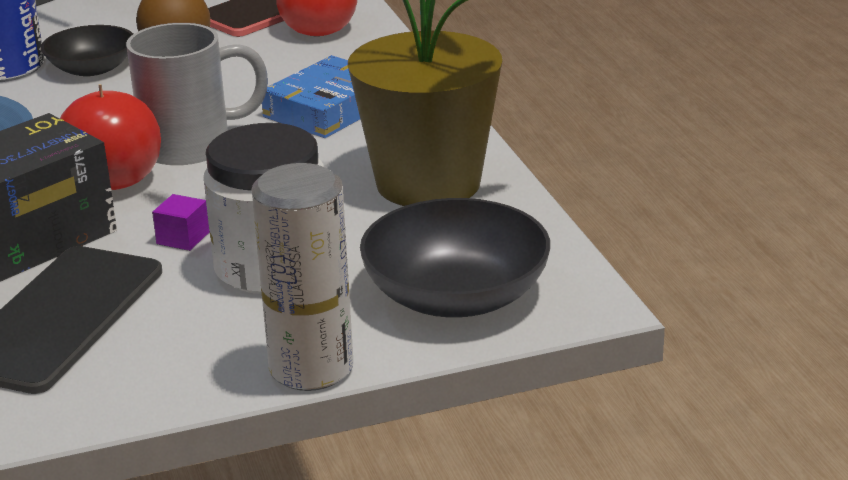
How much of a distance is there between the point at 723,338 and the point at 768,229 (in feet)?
1.116

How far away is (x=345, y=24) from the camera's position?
4.617 feet

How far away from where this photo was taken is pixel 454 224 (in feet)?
3.478

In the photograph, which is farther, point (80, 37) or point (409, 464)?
point (409, 464)

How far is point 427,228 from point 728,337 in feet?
4.110

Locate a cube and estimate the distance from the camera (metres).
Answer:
(181,222), 1.070 metres

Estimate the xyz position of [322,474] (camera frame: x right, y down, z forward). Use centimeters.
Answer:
(-13.2, 30.5, 197.2)

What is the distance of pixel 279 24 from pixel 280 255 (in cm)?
61.1

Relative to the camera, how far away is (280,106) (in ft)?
4.101

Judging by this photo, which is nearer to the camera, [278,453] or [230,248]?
[230,248]

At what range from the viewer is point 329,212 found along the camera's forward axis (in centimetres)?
87.2

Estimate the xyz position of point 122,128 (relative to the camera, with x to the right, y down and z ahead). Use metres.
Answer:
(-0.223, -0.083, 1.123)

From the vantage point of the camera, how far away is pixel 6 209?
3.392ft

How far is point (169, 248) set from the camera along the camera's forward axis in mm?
1086

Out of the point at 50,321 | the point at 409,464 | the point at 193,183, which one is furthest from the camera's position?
the point at 409,464

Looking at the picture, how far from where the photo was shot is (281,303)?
897 mm

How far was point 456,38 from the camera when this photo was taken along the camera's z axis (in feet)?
3.749

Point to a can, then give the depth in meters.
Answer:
(304,275), 0.884 meters

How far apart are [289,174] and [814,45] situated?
2.446m
